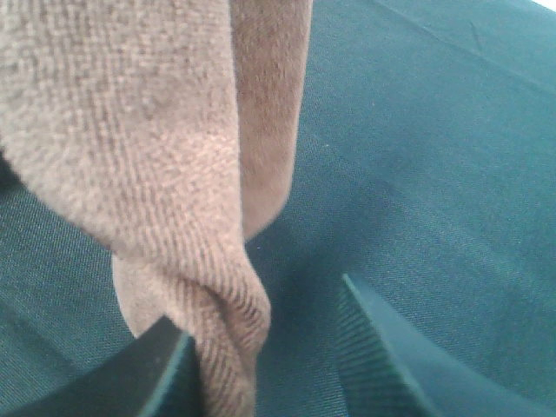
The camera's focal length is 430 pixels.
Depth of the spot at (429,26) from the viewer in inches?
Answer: ~19.6 inches.
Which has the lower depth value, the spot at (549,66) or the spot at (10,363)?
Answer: The spot at (10,363).
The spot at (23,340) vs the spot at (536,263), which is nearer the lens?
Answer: The spot at (23,340).
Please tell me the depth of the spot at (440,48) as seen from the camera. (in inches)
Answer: ~18.8 inches.
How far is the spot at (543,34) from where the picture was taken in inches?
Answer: ~21.2 inches.
